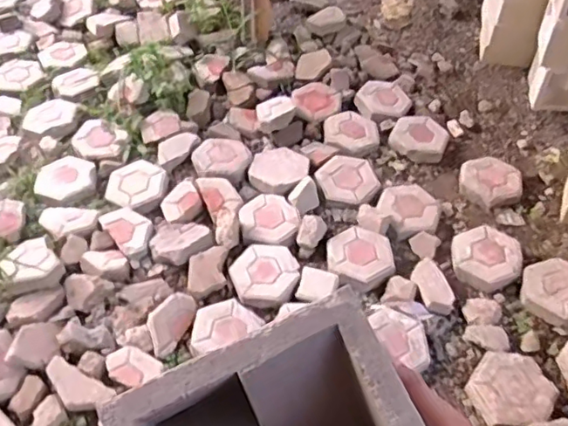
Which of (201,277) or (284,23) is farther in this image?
(284,23)

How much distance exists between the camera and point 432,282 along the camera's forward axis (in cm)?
172.2

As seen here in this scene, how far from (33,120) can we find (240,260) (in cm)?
107.2

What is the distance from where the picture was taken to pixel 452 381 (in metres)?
1.608

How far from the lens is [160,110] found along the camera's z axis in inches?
86.26

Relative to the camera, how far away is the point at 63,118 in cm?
222.3

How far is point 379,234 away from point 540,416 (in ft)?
2.181

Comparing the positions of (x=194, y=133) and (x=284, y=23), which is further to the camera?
(x=284, y=23)

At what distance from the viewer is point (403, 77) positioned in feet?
7.780

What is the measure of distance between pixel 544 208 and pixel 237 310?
3.648 ft

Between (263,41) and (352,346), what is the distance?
221.3 centimetres

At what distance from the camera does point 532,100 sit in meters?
2.308

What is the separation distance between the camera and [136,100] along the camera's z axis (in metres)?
2.217

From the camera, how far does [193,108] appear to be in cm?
224.5

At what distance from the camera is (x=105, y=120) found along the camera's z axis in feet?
7.174

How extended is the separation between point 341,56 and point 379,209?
0.845 metres

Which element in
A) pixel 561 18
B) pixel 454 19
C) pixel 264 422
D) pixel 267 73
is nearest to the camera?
pixel 264 422

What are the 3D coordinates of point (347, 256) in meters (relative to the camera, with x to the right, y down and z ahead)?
(0.199, 0.135, 1.815)

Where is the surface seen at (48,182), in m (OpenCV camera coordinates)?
(-0.826, -0.105, 1.999)

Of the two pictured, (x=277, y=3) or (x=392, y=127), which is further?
(x=277, y=3)

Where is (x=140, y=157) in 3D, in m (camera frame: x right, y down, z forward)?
(-0.533, -0.205, 2.122)

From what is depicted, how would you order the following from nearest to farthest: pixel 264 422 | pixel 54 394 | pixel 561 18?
1. pixel 264 422
2. pixel 54 394
3. pixel 561 18

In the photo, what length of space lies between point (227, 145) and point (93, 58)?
815 mm
